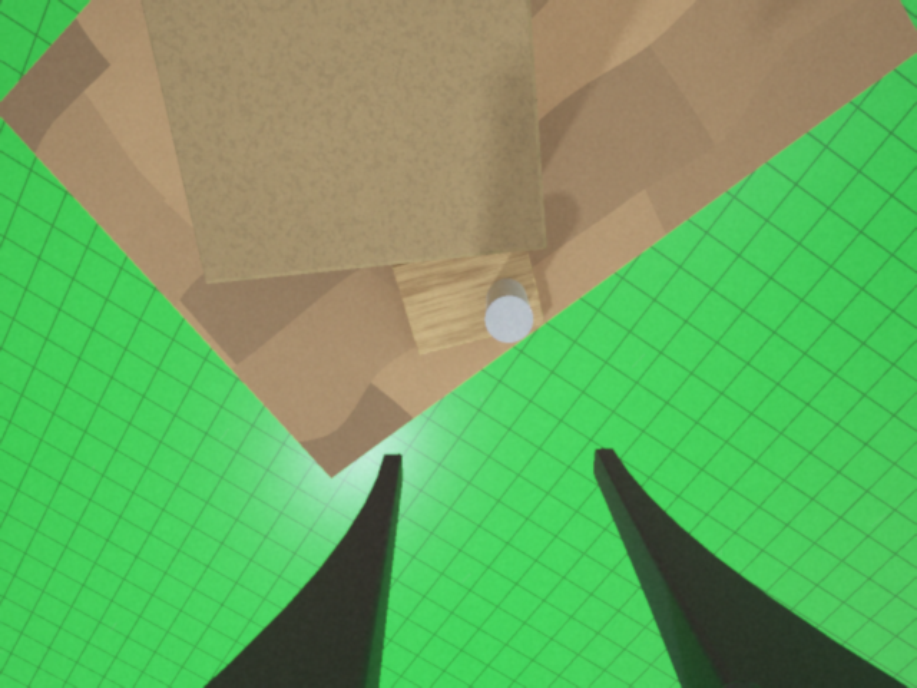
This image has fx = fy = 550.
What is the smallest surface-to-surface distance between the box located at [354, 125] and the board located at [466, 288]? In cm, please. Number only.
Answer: 0.6
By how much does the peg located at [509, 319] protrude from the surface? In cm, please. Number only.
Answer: 4.2
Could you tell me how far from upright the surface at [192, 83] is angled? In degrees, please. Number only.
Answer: 90
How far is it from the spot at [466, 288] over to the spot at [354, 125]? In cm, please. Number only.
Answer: 14.4
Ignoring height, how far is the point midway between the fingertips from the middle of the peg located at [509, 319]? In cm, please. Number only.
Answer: 1.1
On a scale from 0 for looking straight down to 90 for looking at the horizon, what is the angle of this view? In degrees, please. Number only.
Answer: 16
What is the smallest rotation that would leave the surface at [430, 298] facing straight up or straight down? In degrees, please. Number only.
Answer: 0
